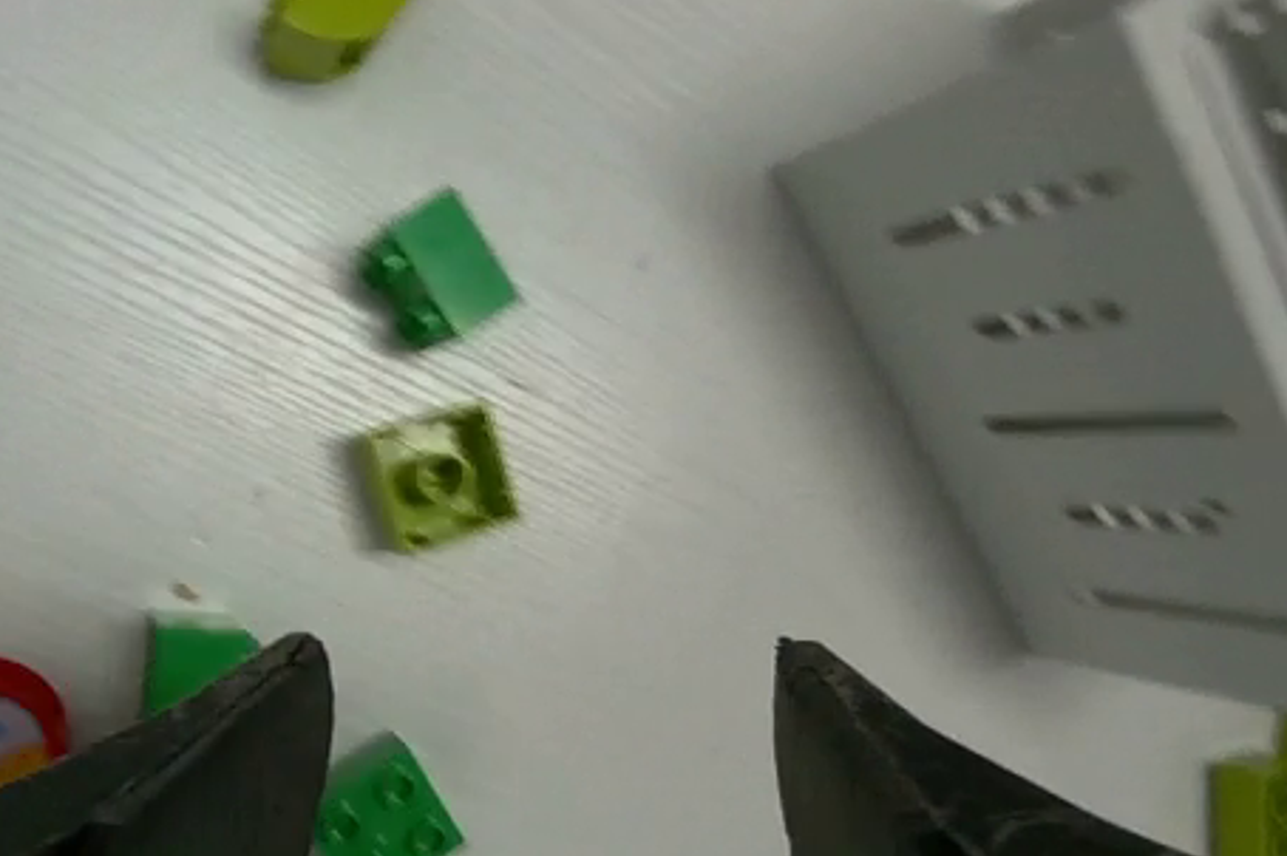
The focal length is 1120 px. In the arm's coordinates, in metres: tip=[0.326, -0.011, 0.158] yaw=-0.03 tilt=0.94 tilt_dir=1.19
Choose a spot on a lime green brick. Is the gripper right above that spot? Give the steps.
Lime green brick: pixel (1268, 837)
Where the gripper would land: (324, 587)
Offset right in the image ~ 0.343 m
Offset up in the image ~ -0.103 m
Image right, in the arm's axes = (cos(yaw), sin(yaw)) = (cos(-0.03), sin(-0.03)) = (1.000, -0.030)
Image up, in the arm's axes = (-sin(yaw), cos(yaw)) = (0.030, 1.000)
Move = offset right * image right + offset up * image up = 0.343 * (1.000, -0.030) + (-0.103) * (0.030, 1.000) = (0.340, -0.113) m
New position = tip + move = (0.326, -0.011) + (0.340, -0.113) = (0.666, -0.124) m
Distance to move = sqrt(0.340**2 + (-0.113)**2) = 0.358 m
Lined up (within 0.02 m)? 0.358 >= 0.02, so no
